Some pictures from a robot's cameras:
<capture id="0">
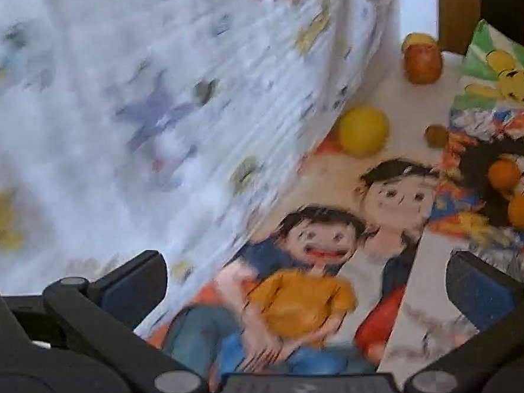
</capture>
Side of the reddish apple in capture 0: right.
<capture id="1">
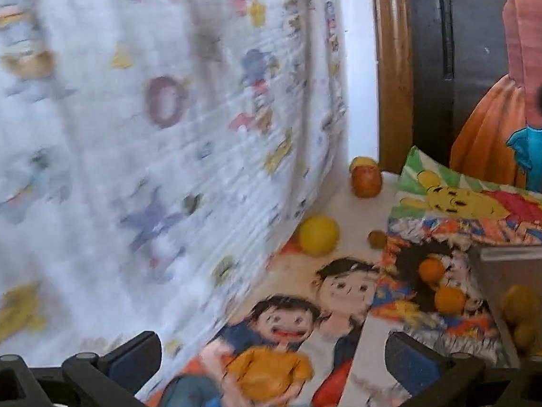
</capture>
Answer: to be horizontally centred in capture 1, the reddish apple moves left.
